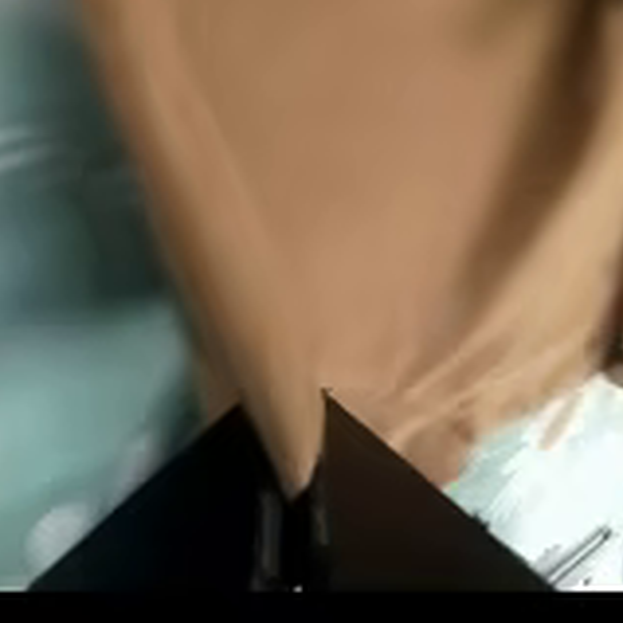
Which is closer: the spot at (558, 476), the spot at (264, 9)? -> The spot at (264, 9).
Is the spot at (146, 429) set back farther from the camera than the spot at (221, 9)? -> Yes.
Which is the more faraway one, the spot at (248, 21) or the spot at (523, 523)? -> The spot at (523, 523).
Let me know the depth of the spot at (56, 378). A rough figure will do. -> ~17 cm.
